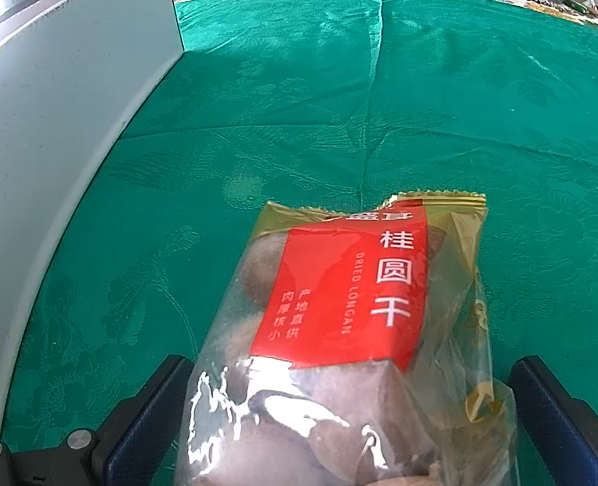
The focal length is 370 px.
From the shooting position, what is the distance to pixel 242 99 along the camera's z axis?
0.710ft

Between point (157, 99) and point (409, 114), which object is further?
point (157, 99)

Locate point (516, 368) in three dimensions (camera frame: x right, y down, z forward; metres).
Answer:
(0.066, 0.039, 0.094)

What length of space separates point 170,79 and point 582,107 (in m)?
0.307

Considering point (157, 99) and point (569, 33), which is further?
point (569, 33)

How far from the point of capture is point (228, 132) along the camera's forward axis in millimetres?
195

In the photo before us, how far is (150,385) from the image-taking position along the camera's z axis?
0.093m

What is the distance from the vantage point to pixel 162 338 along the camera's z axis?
0.124 m

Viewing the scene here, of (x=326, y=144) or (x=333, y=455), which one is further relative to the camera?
(x=326, y=144)

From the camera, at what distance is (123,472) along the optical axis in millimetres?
67

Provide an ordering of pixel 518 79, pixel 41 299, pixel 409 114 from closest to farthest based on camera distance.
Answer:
pixel 41 299
pixel 409 114
pixel 518 79

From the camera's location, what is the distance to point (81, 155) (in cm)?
18.3

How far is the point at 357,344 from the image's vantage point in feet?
0.232

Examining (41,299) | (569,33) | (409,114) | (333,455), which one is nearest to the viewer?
(333,455)

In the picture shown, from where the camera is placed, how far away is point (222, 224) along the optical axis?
0.504ft

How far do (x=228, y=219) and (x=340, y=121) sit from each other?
8.3cm

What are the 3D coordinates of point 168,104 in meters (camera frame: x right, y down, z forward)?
(-0.091, -0.093, 0.227)

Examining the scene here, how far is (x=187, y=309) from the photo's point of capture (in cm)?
13.1

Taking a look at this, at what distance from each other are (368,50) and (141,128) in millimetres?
171

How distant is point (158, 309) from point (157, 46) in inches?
8.66

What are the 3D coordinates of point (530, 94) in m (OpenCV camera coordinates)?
(0.154, -0.104, 0.200)

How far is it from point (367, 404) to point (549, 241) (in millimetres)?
117

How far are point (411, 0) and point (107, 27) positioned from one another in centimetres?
31.9
